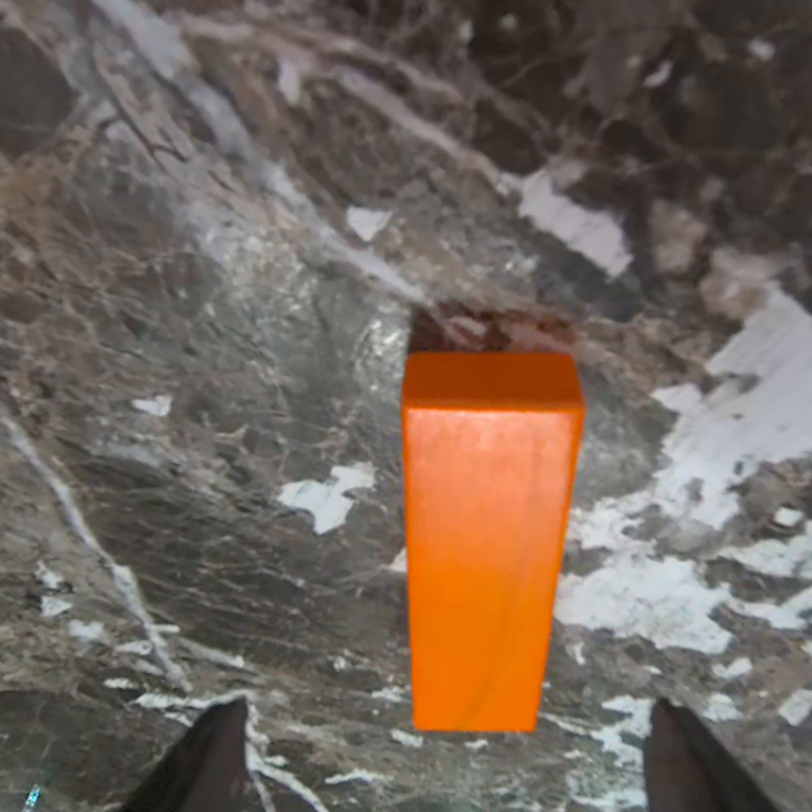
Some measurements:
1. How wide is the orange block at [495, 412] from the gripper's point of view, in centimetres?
2.8 cm
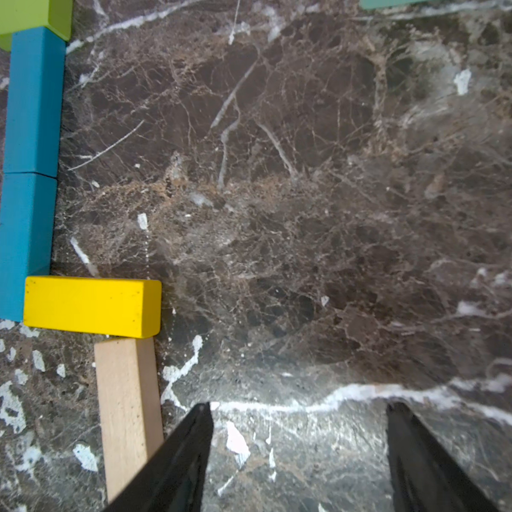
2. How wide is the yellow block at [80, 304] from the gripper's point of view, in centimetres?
3.0 cm
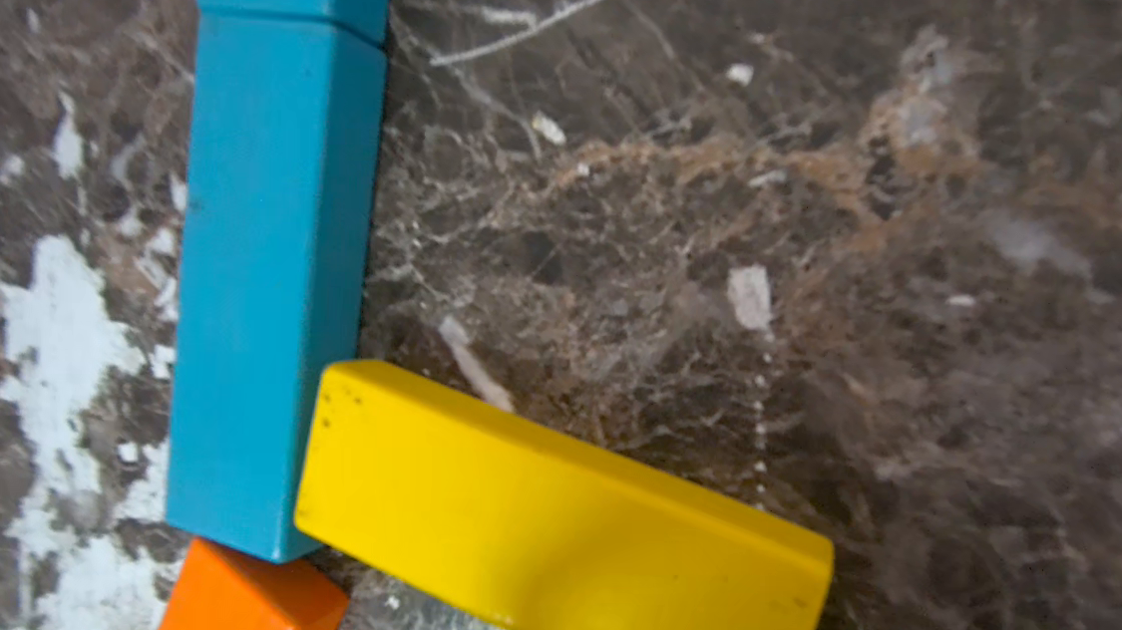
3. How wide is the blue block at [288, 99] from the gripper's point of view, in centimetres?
3.2 cm
